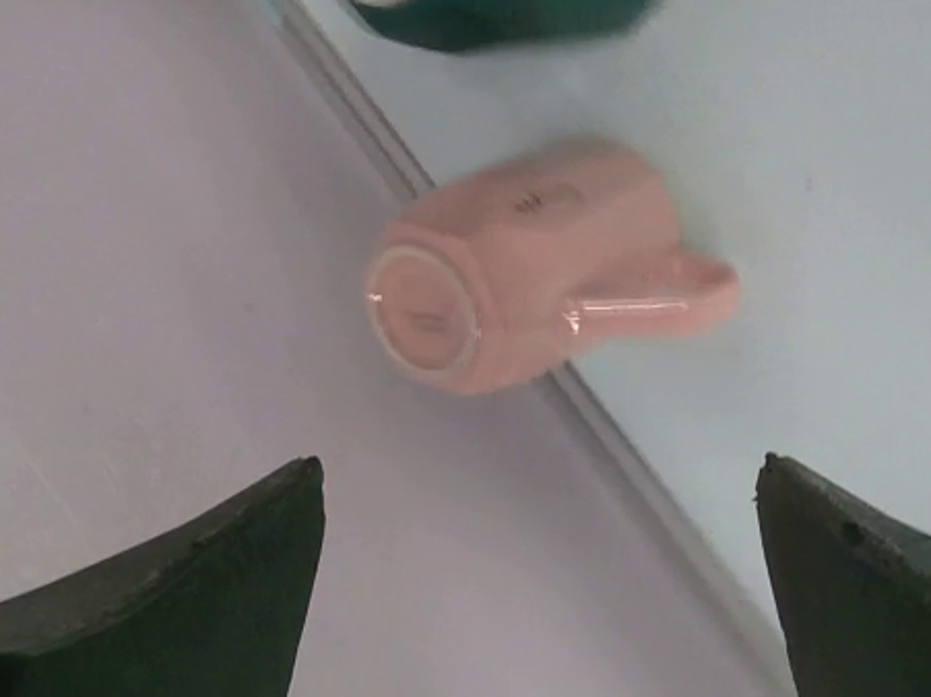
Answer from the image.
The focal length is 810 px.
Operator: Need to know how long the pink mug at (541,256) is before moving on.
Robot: about 12.4 centimeters
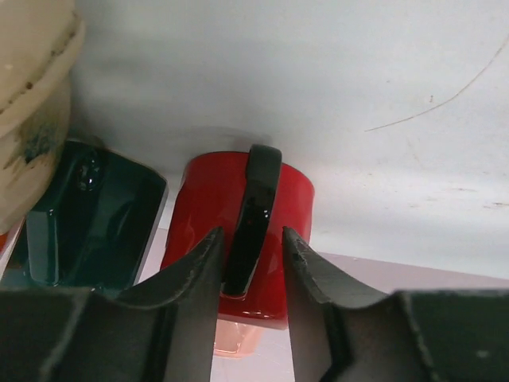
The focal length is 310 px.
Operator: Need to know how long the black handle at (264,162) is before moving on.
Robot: about 6.7 centimeters
